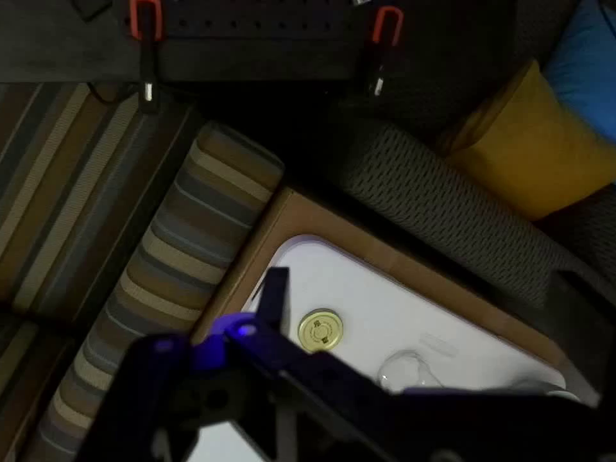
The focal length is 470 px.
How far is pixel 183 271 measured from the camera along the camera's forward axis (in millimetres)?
672

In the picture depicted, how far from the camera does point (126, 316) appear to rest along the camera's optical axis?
66.8 cm

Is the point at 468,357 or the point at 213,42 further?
the point at 468,357

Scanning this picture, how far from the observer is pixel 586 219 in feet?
2.997

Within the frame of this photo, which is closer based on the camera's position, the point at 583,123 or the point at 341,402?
the point at 341,402

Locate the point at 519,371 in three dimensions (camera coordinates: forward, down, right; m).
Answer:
(0.797, 0.244, 0.367)

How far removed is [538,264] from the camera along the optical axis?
817 mm

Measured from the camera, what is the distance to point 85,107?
0.813 meters

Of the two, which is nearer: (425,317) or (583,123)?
(425,317)

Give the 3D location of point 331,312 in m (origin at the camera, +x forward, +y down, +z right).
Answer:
(0.678, 0.118, 0.034)

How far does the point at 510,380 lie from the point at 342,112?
1.776ft

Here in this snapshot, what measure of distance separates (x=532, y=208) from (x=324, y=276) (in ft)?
1.420

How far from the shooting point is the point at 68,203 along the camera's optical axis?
0.849 m

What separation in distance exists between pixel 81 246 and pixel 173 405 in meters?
0.864

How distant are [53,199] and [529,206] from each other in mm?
841

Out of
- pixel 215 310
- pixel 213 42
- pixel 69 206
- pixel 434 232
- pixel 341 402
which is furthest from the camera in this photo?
pixel 69 206

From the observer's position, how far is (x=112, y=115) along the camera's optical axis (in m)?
0.824

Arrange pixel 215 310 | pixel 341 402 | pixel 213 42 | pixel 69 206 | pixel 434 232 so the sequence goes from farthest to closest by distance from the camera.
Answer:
pixel 69 206, pixel 434 232, pixel 215 310, pixel 213 42, pixel 341 402

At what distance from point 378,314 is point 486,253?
0.763ft

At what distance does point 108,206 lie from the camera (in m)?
0.863

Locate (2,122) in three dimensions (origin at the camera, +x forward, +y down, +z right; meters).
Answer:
(0.792, -0.176, -0.495)

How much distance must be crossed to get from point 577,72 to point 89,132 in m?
0.862

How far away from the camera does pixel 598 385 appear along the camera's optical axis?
12.6cm
